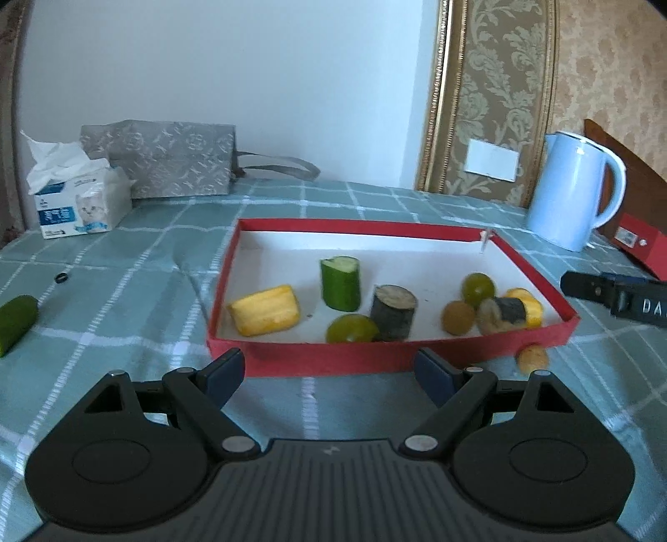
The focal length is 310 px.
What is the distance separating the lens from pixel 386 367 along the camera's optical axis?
19.6cm

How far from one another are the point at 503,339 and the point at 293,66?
28.80 inches

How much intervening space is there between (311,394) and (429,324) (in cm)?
12.2

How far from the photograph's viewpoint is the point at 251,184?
55.2 cm

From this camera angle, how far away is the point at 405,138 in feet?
2.465

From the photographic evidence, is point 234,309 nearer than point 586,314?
Yes

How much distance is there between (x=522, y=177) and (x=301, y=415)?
2.918ft

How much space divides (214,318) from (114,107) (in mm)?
796

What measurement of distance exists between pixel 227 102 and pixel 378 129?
389mm

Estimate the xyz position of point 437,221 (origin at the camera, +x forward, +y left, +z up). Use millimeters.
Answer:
(492, -176, 95)

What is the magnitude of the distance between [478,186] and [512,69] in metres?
0.356

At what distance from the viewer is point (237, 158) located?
53.9 cm

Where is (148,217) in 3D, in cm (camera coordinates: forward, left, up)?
(39.1, 26.4, 8.7)

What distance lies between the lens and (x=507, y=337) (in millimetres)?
202

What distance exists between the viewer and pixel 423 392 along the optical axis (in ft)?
0.631

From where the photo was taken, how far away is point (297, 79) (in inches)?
25.36

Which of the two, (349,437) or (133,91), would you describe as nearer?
(349,437)

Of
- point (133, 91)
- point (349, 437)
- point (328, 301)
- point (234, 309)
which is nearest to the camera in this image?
point (349, 437)

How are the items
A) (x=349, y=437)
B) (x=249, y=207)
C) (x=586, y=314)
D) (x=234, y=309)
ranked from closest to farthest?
(x=349, y=437) → (x=234, y=309) → (x=586, y=314) → (x=249, y=207)

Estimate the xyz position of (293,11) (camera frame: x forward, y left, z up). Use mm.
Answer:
(544, 91, 647)

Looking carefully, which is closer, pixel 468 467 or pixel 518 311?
pixel 468 467

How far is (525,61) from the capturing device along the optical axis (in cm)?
56.7

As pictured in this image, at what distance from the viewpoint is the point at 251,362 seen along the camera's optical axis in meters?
0.178
